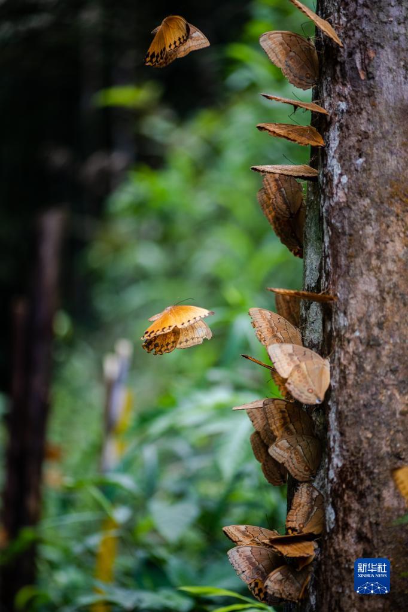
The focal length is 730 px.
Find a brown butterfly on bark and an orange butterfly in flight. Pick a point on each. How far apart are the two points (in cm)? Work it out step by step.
Brown butterfly on bark: at (284, 210), depth ≈ 57.1 cm
Orange butterfly in flight: at (177, 329), depth ≈ 55.4 cm
Difference across the image ≈ 12.5 cm
Depth difference = 57.1 − 55.4 = 1.7 cm
Total distance = √(difference across the image² + depth difference²) = √(12.5² + 1.7²) = 12.6 cm
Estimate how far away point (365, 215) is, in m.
0.507
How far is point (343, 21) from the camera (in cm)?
52.3
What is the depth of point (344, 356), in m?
0.502
